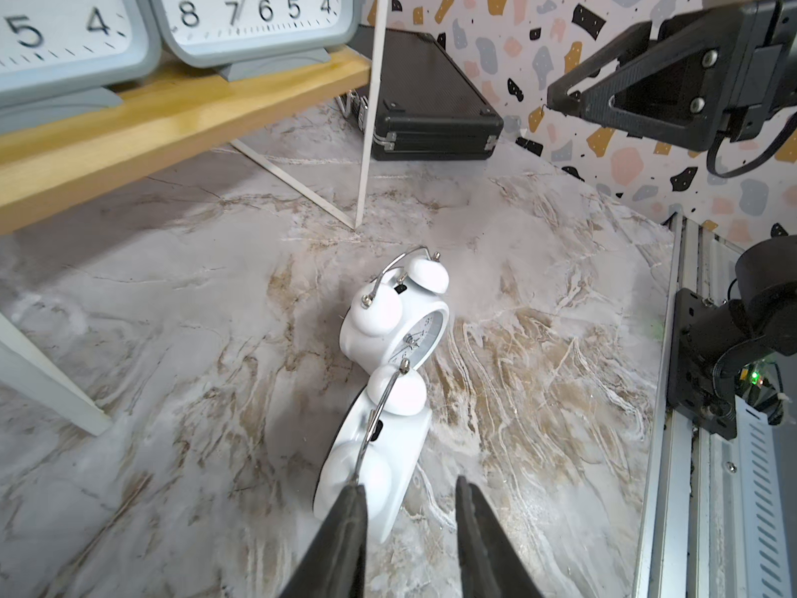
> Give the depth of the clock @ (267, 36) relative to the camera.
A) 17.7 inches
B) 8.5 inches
B
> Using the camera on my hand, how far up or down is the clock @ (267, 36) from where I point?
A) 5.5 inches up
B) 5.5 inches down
A
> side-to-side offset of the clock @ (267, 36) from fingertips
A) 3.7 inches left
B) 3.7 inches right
A
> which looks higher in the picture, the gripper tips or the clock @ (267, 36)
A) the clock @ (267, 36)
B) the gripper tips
A
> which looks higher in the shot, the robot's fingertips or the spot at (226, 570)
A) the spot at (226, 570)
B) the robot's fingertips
B
